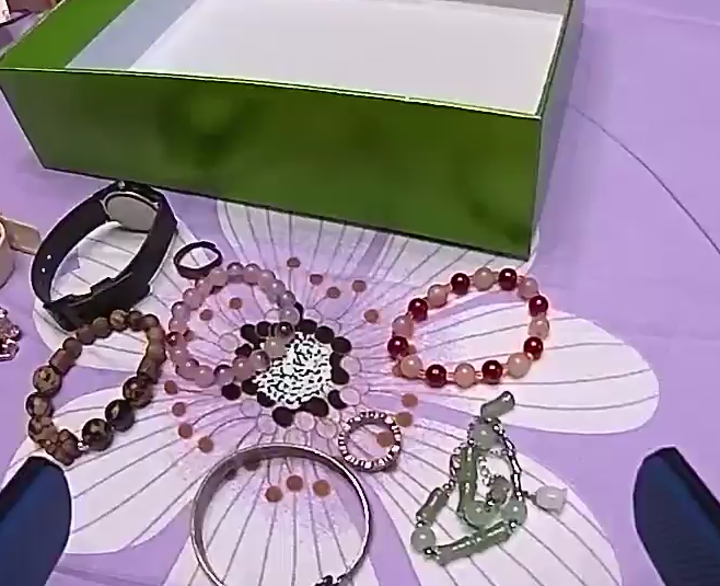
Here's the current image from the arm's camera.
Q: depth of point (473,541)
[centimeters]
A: 20.7 cm
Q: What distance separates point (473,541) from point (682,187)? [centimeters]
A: 19.2 cm
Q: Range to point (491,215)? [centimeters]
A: 26.2 cm
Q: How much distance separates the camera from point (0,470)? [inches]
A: 9.5 in
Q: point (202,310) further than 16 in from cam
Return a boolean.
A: false
